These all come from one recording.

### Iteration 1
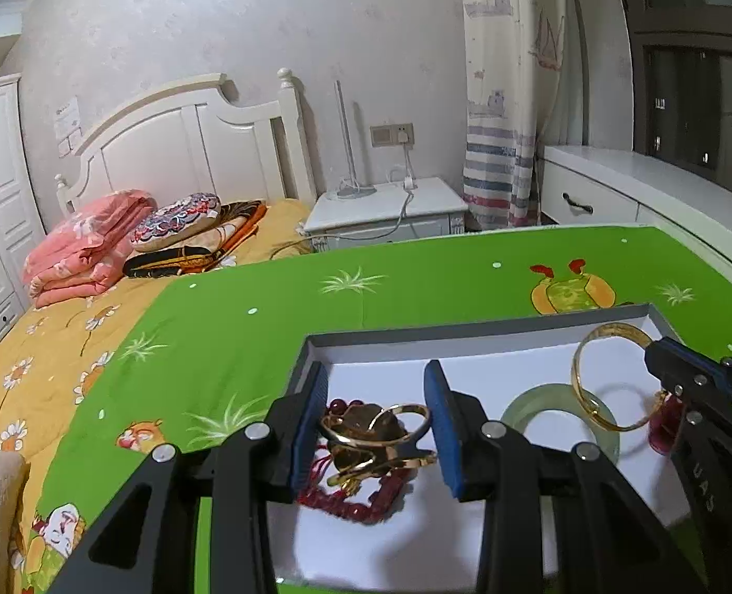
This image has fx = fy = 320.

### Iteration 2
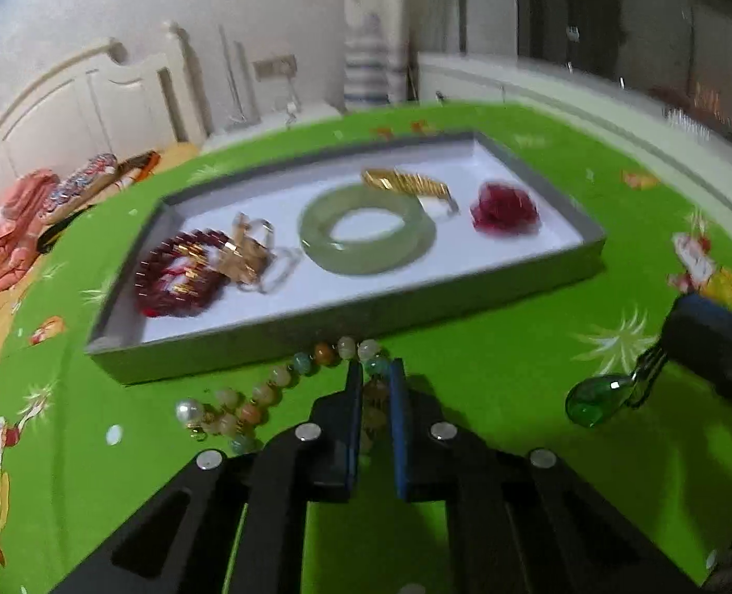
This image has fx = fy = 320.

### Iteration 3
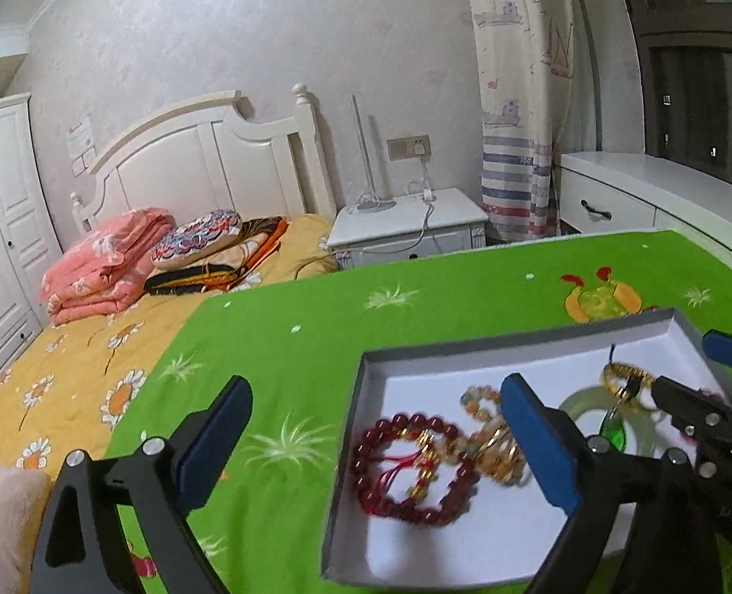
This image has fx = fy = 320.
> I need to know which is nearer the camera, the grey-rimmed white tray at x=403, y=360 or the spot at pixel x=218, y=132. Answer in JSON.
{"value": "grey-rimmed white tray at x=403, y=360"}
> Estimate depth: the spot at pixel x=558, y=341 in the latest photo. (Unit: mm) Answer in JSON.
{"value_mm": 219}
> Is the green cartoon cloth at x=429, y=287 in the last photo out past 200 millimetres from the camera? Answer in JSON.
{"value": true}
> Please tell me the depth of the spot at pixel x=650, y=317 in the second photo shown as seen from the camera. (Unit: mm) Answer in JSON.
{"value_mm": 133}
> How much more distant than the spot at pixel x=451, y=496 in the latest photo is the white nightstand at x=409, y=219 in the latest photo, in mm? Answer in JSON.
{"value_mm": 890}
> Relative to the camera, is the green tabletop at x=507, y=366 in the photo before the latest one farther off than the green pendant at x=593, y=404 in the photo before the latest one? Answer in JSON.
{"value": true}
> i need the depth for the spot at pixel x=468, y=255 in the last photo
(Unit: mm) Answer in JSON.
{"value_mm": 409}
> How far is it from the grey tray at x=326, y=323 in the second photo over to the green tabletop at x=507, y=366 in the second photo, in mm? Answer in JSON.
{"value_mm": 83}
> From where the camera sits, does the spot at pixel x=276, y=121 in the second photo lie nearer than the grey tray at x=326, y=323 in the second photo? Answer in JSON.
{"value": false}
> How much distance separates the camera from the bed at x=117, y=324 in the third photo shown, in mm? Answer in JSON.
{"value_mm": 879}
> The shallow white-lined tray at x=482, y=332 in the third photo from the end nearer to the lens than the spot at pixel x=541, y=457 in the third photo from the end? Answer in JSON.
{"value": false}
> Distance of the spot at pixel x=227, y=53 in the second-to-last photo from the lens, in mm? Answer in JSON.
{"value_mm": 919}
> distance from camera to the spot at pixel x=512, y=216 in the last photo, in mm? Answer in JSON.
{"value_mm": 966}
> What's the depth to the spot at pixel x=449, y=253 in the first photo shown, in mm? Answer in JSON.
{"value_mm": 374}
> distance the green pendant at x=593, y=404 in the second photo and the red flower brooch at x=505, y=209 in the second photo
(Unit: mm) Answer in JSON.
{"value_mm": 128}
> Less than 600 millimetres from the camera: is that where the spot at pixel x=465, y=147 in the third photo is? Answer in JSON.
{"value": false}
